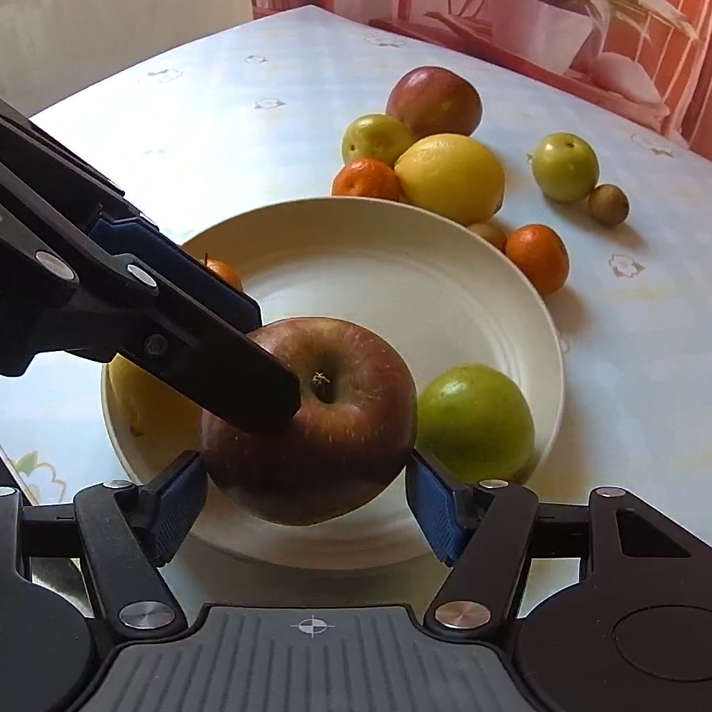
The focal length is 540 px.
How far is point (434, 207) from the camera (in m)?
0.288
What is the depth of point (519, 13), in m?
0.524
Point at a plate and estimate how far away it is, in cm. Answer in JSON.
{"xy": [404, 273], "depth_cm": 27.6}
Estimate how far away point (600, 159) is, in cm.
36.8
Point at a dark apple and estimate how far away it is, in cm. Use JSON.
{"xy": [349, 441], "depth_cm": 12.5}
